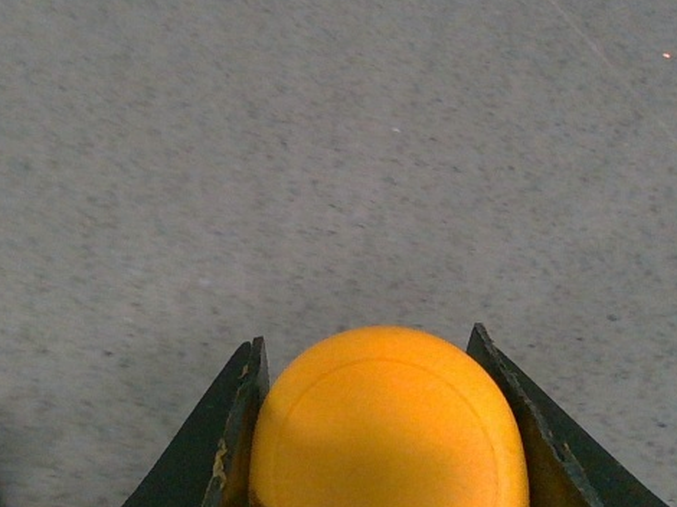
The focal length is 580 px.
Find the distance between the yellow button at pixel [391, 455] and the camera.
~7.4 centimetres
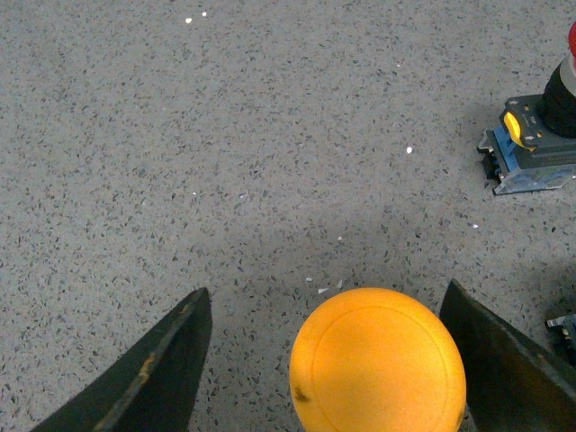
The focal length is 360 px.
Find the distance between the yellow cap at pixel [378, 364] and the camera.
~7.5 centimetres
